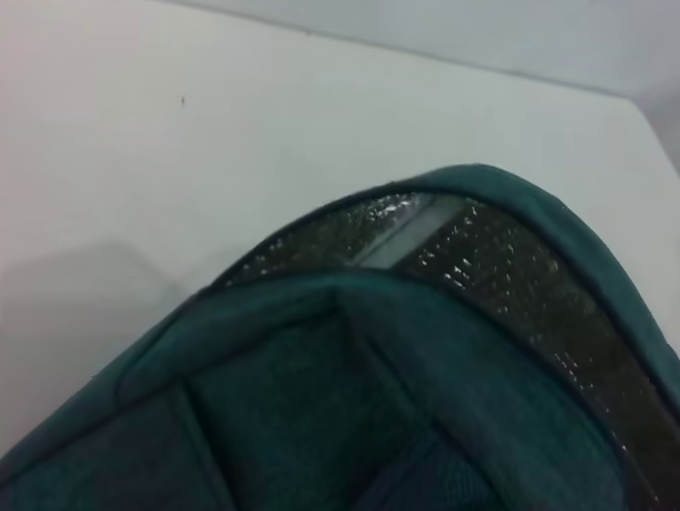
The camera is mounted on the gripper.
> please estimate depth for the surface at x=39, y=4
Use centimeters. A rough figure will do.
It's about 40cm away.
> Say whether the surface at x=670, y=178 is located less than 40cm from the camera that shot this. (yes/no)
No.
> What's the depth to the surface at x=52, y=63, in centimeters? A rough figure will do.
That's 39cm.
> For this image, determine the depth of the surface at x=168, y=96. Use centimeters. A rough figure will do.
It's about 43cm away.
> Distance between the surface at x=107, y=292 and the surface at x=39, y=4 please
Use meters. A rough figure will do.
0.15m
